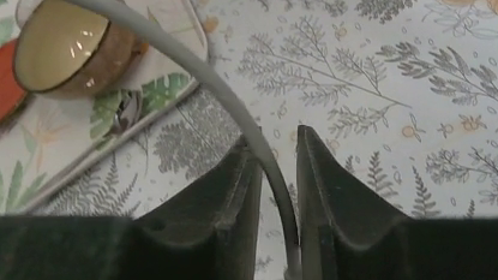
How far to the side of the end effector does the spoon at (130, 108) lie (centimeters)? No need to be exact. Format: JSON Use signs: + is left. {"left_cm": 15}
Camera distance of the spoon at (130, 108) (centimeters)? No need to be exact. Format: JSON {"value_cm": 45}
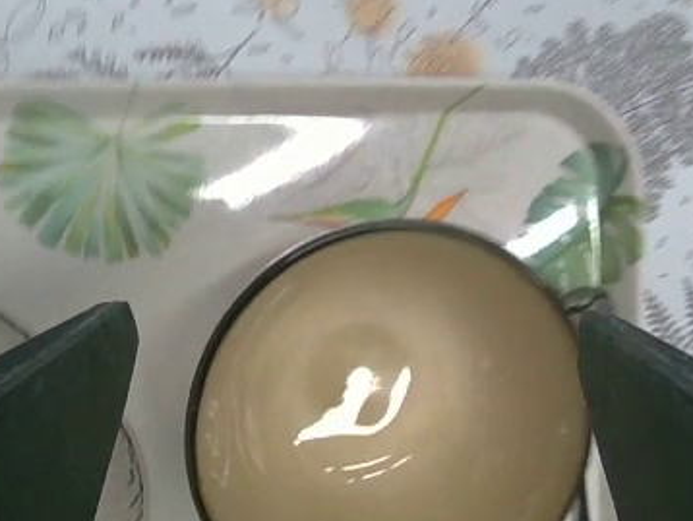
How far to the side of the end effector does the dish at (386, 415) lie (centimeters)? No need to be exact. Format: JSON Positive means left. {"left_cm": -1}
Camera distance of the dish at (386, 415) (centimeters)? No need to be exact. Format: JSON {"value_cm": 29}
